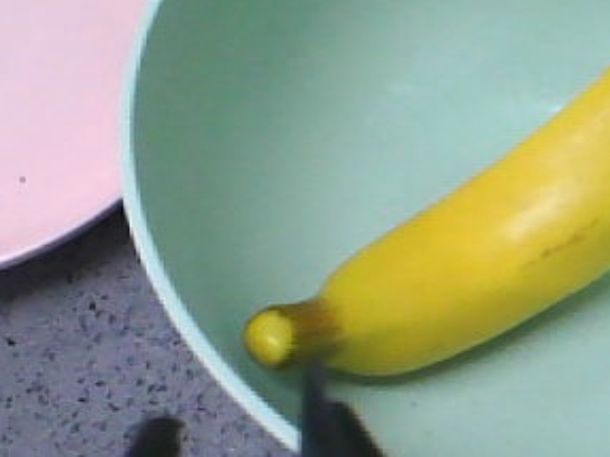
Q: depth from camera for point [81, 43]
Round it.
A: 36 cm
Q: Find the depth of point [555, 364]. Round it.
A: 29 cm
Q: is point [228, 298] further away than 13 cm from cam
(yes/no)
A: yes
